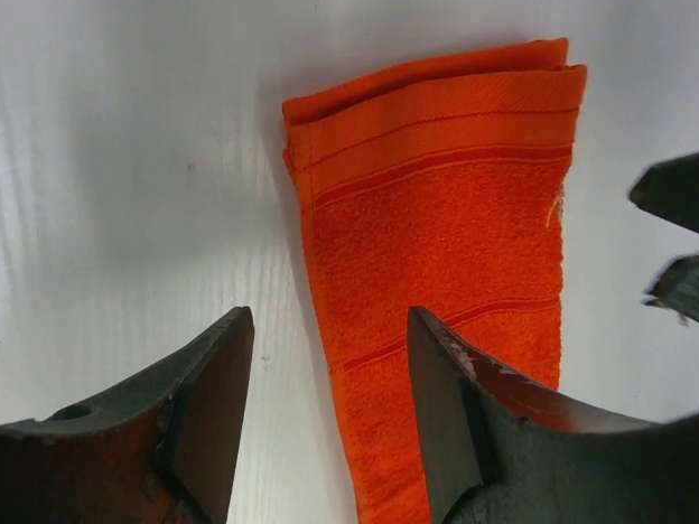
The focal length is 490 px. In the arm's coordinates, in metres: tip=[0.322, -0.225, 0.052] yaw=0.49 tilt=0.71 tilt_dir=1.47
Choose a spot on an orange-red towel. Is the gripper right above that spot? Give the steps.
Orange-red towel: at (427, 153)
Where the gripper would land: (279, 273)
Gap right in the image ≈ 0.055 m
Gap up in the image ≈ 0.044 m
Image right, in the arm's axes = (cos(yaw), sin(yaw)) = (cos(0.49), sin(0.49)) = (0.882, 0.471)
Image up, in the arm's axes = (-sin(yaw), cos(yaw)) = (-0.471, 0.882)
Move = gap right × image right + gap up × image up = 0.055 × (0.882, 0.471) + 0.044 × (-0.471, 0.882) = (0.028, 0.065) m
Target = tip + move = (0.322, -0.225) + (0.028, 0.065) = (0.350, -0.160) m
Distance to move = √(0.028² + 0.065²) = 0.071 m
Lined up (within 0.02 m)? 0.071 ≥ 0.02, so no
